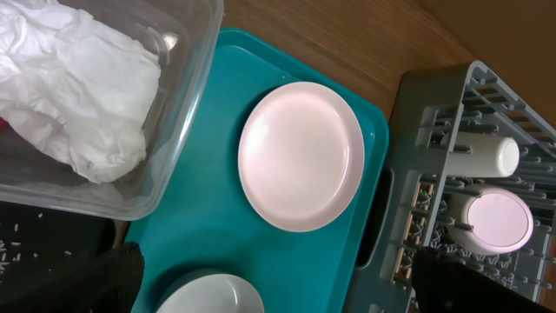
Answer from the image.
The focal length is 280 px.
How far is the white napkin at (x=78, y=96) beyond where the jaws currently end, along the gripper axis in centimeters? 15.8
Which way to the white napkin at (x=78, y=96) from the tool tip, left or right? left
